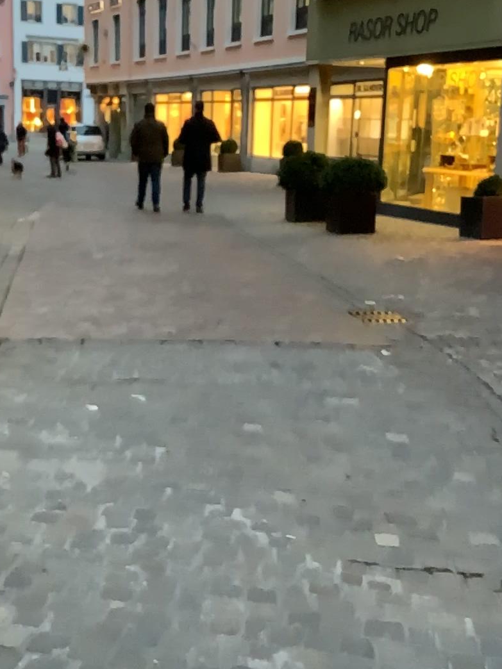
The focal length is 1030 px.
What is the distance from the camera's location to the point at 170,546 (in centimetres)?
318

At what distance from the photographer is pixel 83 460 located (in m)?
3.91

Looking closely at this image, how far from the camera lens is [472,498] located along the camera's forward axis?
149 inches

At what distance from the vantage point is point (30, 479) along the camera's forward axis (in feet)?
12.1

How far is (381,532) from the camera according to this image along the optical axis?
3.42 m

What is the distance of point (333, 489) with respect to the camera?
379cm

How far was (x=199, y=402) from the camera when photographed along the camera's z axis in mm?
4764

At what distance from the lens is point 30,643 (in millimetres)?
2552

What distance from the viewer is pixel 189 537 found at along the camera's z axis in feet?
10.7
